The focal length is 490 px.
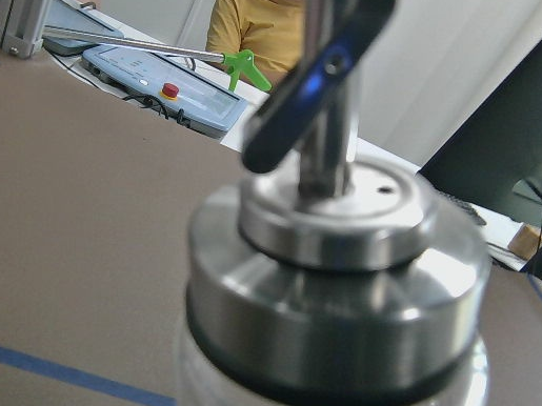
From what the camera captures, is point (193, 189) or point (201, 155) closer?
point (193, 189)

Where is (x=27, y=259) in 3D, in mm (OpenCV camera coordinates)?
(-166, 39, 331)

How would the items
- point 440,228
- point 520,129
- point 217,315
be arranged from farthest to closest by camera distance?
point 520,129 > point 440,228 > point 217,315

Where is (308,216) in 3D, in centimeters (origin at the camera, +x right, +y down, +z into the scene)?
(1.3, 0.4, 16.7)

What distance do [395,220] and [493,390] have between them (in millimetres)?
393

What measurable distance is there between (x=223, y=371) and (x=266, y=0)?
160.2cm

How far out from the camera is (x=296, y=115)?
0.504 ft

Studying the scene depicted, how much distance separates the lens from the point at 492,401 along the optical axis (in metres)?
0.464

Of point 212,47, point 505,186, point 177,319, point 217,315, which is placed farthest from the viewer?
point 212,47

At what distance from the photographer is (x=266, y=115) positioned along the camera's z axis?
6.11 inches

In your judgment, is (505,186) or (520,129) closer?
(520,129)

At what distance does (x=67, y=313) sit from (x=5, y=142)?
0.641 feet

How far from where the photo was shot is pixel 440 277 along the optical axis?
178mm

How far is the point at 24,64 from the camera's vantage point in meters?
0.547

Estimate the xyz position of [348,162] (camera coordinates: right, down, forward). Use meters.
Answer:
(0.028, -0.015, 0.177)

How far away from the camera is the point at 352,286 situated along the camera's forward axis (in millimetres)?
164

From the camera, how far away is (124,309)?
33.7 cm

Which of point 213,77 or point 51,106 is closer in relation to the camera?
point 51,106

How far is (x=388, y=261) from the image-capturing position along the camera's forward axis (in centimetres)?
16.9

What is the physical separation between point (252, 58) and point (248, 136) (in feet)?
3.192

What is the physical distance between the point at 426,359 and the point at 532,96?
68.4 cm

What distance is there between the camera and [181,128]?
2.033 ft

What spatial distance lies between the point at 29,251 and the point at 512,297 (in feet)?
2.056
